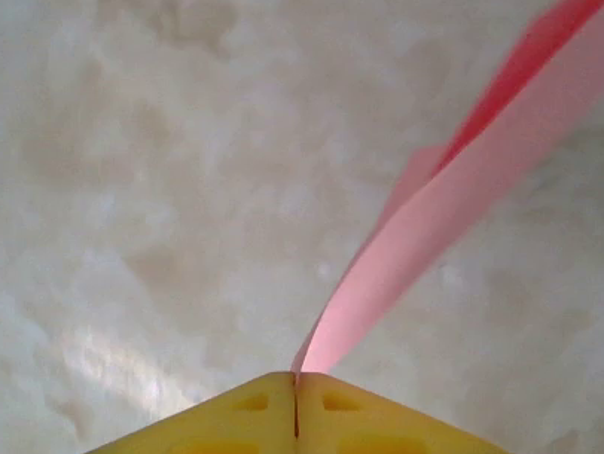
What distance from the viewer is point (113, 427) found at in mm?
273

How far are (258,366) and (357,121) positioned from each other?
11.5 centimetres

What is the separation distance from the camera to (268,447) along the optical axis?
0.231 ft

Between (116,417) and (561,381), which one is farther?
(116,417)

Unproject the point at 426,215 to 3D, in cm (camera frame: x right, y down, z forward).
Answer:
(5.2, -0.5, 24.6)

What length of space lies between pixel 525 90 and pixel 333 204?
0.09 m

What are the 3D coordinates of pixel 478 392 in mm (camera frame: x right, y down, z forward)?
(71, 66, 242)

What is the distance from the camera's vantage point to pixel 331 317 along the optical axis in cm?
25.4

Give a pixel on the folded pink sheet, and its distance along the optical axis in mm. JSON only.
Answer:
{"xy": [512, 131], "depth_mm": 240}

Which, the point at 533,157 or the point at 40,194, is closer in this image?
the point at 533,157

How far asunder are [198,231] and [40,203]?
83 millimetres

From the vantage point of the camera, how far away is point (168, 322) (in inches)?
10.54

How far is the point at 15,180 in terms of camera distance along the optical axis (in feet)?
0.93

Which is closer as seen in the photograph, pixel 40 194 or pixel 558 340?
pixel 558 340

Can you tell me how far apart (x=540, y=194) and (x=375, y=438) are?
190 mm

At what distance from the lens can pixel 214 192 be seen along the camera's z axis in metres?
0.26

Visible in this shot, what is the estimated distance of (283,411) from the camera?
0.08m

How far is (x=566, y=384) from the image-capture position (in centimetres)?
23.6
